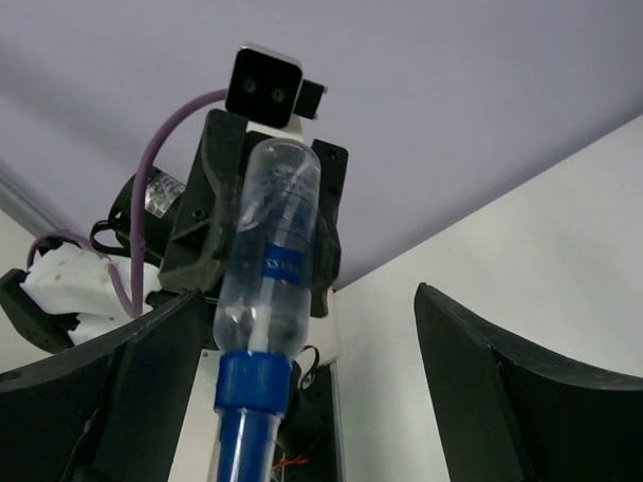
What is the distance between the surface at (598, 152) and the surface at (102, 285), measured point to point?
about 65.8 cm
Taking the surface at (582, 256) as the reference, how far behind it is the surface at (482, 173) in depth?
about 18.3 cm
what's the gap in depth from the surface at (102, 285) to the surface at (460, 108)
about 21.5 cm
Report the depth value at the surface at (598, 152).
about 59.0 cm
dist the surface at (482, 173) to the surface at (460, 108)?
about 11.4 cm
Tell me the distance from the viewpoint to the surface at (307, 351).
about 64.0 cm
Along the viewing direction, how far away is the surface at (390, 215)?
about 69.5 cm
Taking depth into account, what's the distance between the surface at (582, 256) and the surface at (390, 215)?
about 29.3 cm
